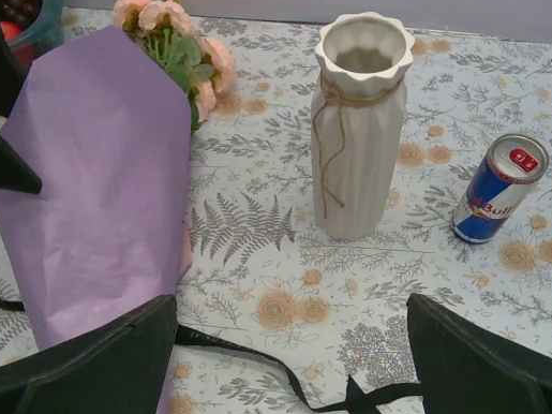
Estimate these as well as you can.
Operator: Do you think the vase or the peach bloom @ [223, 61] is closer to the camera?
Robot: the vase
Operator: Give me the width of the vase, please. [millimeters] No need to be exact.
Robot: about 72 mm
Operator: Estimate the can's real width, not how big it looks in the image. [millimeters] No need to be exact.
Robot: about 50 mm
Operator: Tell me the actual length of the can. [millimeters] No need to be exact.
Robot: about 129 mm
